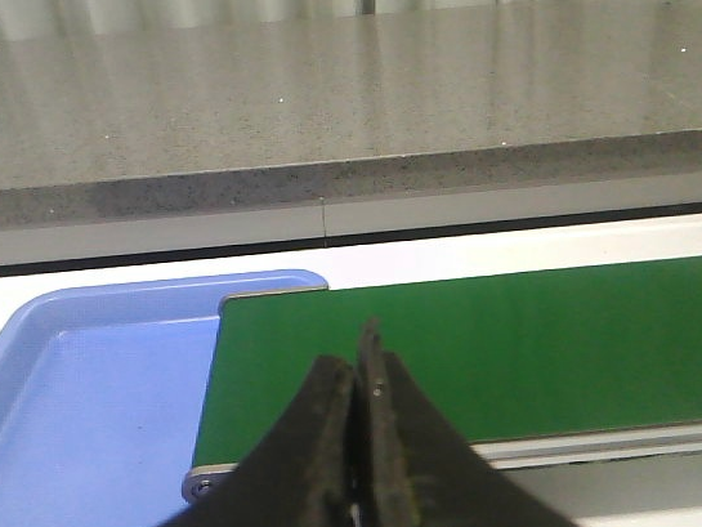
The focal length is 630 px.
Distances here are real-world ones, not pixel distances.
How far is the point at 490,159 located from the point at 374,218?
0.123 metres

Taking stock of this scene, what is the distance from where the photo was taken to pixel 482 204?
617 millimetres

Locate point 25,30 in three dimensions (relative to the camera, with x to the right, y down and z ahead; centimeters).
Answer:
(-54.5, -39.0, 106.9)

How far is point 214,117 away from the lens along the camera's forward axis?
702 millimetres

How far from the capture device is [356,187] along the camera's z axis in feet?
1.969

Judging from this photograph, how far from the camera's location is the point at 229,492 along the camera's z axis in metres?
0.069

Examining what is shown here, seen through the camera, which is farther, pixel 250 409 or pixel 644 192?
pixel 644 192

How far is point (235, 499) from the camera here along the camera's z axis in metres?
0.067

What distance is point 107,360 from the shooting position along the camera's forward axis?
1.660 ft

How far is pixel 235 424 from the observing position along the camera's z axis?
355 millimetres

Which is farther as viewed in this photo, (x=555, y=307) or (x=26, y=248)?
(x=26, y=248)

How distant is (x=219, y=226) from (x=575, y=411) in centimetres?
38.8

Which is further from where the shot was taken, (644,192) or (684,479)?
(644,192)

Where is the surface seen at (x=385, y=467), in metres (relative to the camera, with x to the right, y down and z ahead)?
(0.004, 0.024, 0.076)

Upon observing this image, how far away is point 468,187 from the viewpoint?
60.6 centimetres

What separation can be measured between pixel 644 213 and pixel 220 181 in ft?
1.373

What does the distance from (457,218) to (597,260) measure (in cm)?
13.4
